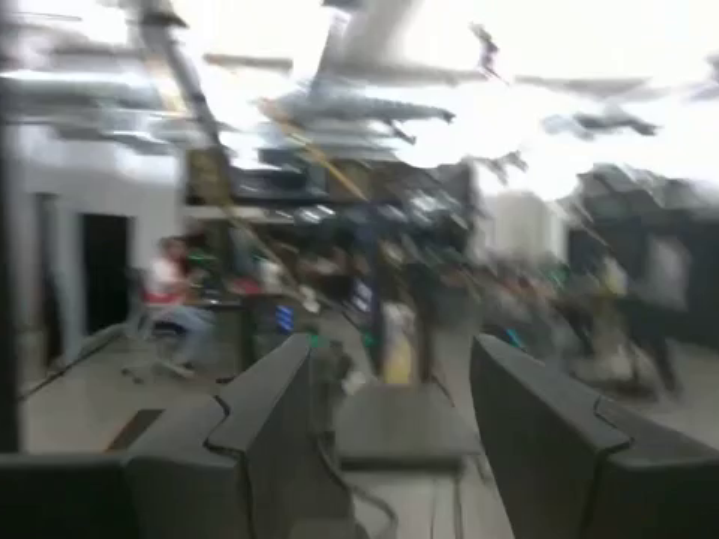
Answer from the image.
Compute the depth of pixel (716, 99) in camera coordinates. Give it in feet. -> ~15.0 ft
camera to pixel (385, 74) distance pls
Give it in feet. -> ~14.7 ft
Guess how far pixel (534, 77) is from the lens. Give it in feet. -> ~14.1 ft
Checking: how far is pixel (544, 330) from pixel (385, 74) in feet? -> ~9.9 ft
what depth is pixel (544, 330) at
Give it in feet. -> ~16.5 ft
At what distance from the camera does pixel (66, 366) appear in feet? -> ~16.1 ft
